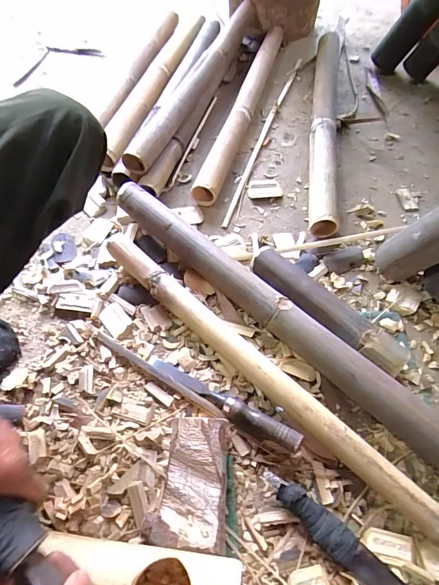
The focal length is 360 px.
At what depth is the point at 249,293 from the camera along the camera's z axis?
1.732ft

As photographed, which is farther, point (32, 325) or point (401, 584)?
point (32, 325)

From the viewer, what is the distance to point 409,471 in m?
0.46

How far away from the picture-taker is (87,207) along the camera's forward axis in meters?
0.69

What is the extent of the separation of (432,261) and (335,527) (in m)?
0.39

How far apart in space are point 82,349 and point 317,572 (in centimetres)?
41.8

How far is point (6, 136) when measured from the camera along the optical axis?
361 millimetres

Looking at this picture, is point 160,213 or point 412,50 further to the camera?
point 412,50

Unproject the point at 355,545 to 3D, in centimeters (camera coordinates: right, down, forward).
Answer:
(15.5, 29.0, 40.7)

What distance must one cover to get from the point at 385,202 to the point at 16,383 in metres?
0.71

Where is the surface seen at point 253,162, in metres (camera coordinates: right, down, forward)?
(0.072, -0.273, 0.749)

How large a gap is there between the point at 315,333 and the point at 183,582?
1.046 feet

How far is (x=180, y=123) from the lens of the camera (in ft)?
2.38

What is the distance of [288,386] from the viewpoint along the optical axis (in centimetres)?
47.0

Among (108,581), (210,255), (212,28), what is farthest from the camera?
(212,28)

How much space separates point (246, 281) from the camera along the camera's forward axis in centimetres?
53.5

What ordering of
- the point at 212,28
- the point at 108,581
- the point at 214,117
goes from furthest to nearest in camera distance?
the point at 212,28 → the point at 214,117 → the point at 108,581

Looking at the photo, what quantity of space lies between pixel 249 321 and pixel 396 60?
30.44 inches

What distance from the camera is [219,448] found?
0.43 m

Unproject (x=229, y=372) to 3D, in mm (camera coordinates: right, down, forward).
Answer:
(14, 118, 520)

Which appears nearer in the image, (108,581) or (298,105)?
(108,581)

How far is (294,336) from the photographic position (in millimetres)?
495

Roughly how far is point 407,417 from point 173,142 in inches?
24.62
